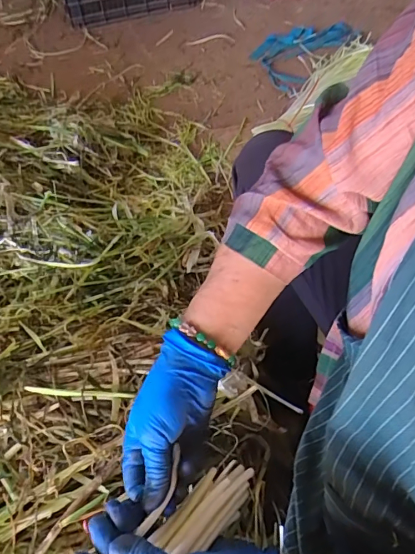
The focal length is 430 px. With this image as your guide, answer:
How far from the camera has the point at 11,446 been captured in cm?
45.2

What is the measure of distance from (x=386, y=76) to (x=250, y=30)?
1.38 m

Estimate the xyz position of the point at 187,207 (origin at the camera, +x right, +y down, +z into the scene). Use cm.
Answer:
(-4.6, -15.6, 97.4)

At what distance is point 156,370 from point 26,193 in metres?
0.70

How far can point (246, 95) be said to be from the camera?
125.8cm

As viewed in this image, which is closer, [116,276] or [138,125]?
[116,276]

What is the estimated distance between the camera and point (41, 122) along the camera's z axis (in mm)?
1018

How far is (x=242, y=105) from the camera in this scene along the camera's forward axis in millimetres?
1232

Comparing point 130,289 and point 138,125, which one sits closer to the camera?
point 130,289

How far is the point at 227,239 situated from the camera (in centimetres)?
38.5

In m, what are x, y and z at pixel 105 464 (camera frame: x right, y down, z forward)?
(-0.106, 0.195, 0.447)

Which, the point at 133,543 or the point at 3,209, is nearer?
the point at 133,543

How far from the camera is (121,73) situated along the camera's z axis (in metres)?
1.34

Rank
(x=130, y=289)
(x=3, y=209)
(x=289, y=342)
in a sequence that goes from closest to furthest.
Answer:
(x=289, y=342), (x=130, y=289), (x=3, y=209)

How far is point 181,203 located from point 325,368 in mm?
563

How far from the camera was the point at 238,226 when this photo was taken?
0.38 m

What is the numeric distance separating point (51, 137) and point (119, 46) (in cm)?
63.6

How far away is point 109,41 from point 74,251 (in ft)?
3.22

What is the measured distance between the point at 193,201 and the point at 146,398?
0.73 metres

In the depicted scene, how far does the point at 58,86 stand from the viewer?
132.1 cm

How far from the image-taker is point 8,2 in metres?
1.60

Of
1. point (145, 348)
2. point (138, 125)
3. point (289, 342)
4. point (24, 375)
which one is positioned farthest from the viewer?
point (138, 125)

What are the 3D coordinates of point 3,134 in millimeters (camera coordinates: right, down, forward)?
(-468, -326, 985)
